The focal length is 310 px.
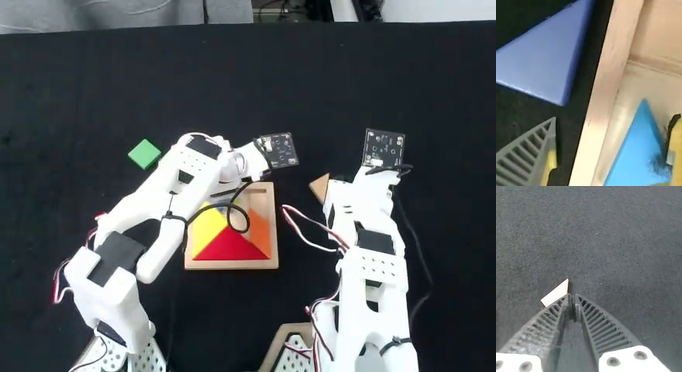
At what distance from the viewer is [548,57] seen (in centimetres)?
12.3

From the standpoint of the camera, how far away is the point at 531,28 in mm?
123

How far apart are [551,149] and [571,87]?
2.9 centimetres

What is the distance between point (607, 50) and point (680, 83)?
0.102 feet

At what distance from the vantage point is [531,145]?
0.356 ft

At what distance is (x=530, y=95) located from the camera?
0.452 ft

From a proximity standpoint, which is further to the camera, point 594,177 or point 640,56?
point 594,177

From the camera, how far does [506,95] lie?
0.140 m

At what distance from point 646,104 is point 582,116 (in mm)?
28

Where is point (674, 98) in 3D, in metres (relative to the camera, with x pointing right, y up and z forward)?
(0.033, -0.002, 0.123)

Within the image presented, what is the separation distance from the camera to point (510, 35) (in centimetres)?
13.1

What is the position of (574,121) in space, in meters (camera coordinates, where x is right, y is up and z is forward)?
(-0.006, -0.012, 0.137)

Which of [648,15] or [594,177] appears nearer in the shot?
[648,15]

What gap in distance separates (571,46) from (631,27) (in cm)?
2.4

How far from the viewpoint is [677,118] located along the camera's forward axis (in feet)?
0.406

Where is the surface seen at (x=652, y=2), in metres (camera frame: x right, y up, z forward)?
(0.023, 0.033, 0.114)

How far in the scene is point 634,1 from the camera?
0.111 metres

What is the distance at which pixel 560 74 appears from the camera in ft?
0.409

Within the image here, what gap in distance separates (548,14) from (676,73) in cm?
5.6

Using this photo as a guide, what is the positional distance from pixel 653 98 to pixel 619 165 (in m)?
0.033

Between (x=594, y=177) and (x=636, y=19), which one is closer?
(x=636, y=19)
